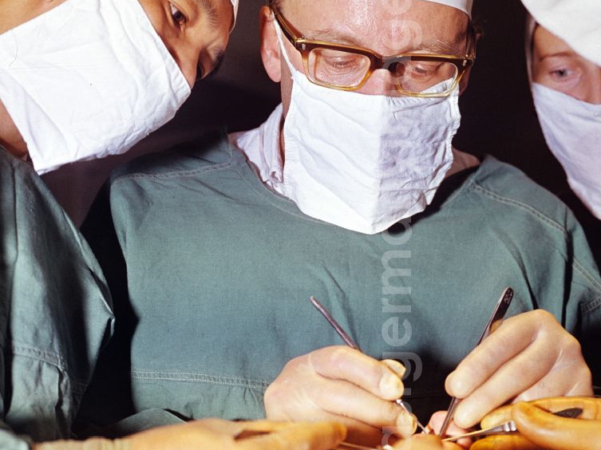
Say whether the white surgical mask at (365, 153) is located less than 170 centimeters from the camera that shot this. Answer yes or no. yes
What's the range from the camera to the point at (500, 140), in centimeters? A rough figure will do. 108 centimeters.
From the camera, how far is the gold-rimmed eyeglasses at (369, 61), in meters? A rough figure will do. I'd estimate 1.00 meters.
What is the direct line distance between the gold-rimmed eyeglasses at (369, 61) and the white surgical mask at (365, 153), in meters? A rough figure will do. Just about 0.07 meters.
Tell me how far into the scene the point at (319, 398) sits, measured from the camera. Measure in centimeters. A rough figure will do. Depth: 91 centimeters.
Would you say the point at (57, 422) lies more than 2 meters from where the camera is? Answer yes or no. no
